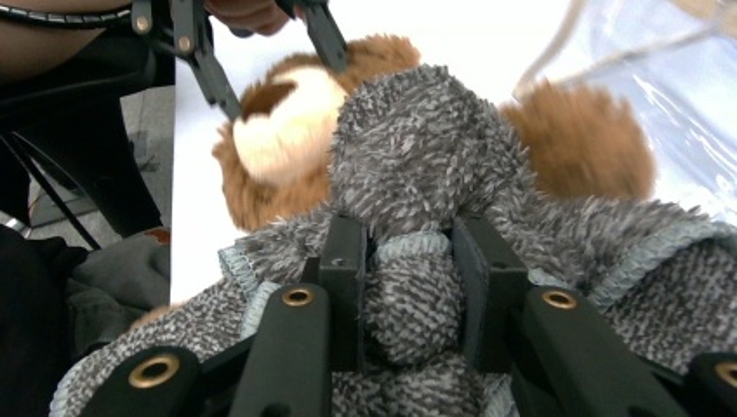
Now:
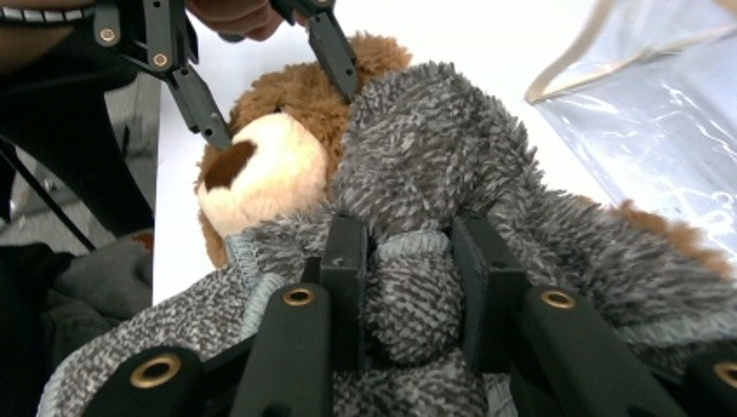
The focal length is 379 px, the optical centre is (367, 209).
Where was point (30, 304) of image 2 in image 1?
[56, 285]
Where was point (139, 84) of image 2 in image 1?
[145, 100]
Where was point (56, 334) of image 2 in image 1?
[77, 316]
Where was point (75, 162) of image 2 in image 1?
[91, 163]
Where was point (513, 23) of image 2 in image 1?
[501, 29]
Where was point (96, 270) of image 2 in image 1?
[112, 261]
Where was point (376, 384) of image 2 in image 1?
moved
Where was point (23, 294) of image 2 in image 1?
[50, 275]
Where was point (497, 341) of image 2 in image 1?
on the gripper
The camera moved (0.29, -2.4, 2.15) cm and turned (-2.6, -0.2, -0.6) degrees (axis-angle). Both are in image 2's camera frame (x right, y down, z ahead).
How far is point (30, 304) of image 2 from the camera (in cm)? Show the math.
Same point in image 1: (56, 285)
Lens distortion: small
Corrected for the turn = (56, 285) rotated by (2.6, 0.2, 0.6) degrees = (60, 264)
Parallax in y = 264 - 304 = -40 px
Pixels from centre = 264 - 209 = 55 px
Depth = (focal length · move down - pixels from centre · move ahead) / parallax = (379 · (-2.4) - 55 · 2.15) / (-40) = (-909.6 - 118.25) / (-40) = -1027.85 / (-40) = 25.7 cm
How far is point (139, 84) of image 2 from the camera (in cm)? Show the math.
Same point in image 1: (145, 100)
Lens distortion: small
Corrected for the turn = (145, 100) rotated by (2.6, 0.2, 0.6) degrees = (145, 79)
Parallax in x = 145 - 139 = 6 px, too small to triangulate
Depth by eye ≈ 150.5 cm
